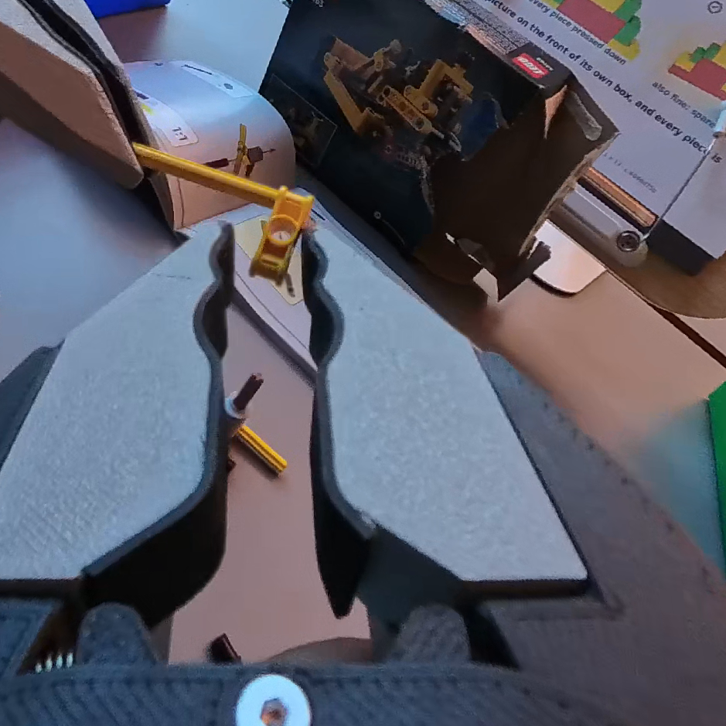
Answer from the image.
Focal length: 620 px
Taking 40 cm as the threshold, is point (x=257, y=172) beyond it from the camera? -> no
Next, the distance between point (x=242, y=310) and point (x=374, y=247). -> 11.7 cm
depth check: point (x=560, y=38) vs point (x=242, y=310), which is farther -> point (x=560, y=38)
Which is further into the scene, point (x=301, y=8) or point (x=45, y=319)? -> point (x=301, y=8)
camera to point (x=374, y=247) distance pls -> 36.2 cm
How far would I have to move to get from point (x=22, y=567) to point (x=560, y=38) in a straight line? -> 39.9 cm
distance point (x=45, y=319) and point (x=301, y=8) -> 22.5 cm
